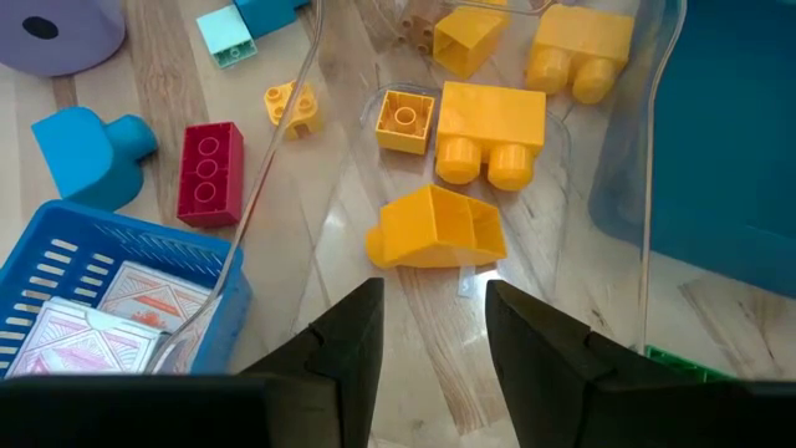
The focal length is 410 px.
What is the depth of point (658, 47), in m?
0.200
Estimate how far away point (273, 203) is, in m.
0.268
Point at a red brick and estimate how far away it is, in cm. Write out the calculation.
Pixel: (208, 172)
Edges: (210, 123), (210, 228)
Apparent size = 228 - 123 = 105 px
True size ≈ 6.9 cm
Distance = focal length * true size / apparent size = 410 * 6.9 / 105 = 26.9 cm
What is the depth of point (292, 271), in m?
0.251
